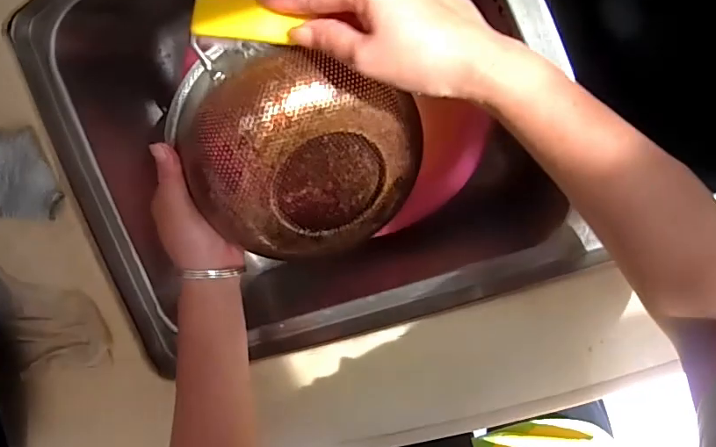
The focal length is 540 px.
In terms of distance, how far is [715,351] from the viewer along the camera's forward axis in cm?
22.3

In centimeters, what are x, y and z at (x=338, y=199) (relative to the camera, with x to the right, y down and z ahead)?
(-1.3, -1.6, 36.8)

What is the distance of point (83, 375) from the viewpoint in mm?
441

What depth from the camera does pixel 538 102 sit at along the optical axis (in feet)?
0.832

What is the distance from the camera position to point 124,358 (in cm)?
43.5

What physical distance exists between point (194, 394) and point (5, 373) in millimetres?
251

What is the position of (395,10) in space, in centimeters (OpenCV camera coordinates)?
(2.3, -10.8, 26.1)

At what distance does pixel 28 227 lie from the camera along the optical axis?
1.368 feet

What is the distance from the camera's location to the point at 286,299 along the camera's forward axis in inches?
23.69

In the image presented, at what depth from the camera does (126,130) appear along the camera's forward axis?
0.522 metres

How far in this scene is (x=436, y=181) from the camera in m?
0.490

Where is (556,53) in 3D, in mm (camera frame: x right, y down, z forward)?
(148, -126, 365)

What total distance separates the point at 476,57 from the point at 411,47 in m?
0.033

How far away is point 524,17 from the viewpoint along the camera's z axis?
363 millimetres

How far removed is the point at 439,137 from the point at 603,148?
0.794ft
